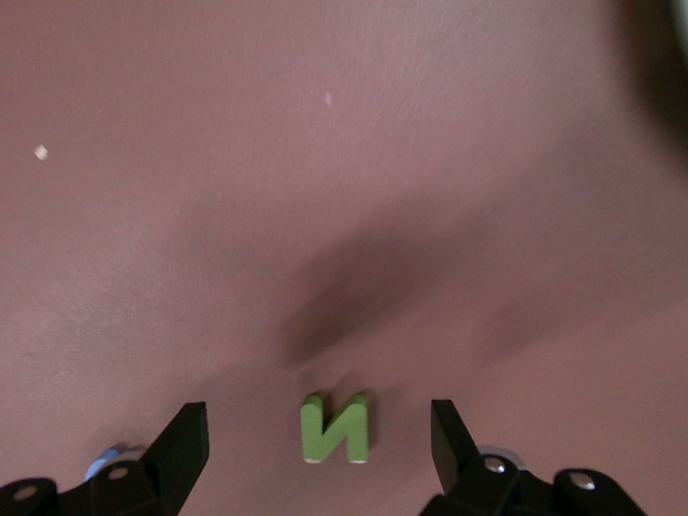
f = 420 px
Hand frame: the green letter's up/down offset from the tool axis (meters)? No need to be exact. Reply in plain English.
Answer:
Viewed through the wrist-mounted camera, the green letter is displaced vertically from the gripper's boresight by 0.02 m down.
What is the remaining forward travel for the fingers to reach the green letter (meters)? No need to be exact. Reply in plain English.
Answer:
In the gripper's forward direction, the gap from the tips to the green letter measures 0.02 m.
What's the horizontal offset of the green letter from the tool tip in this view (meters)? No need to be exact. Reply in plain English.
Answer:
Laterally, the green letter lies away from the gripper tips by 0.01 m to the right.
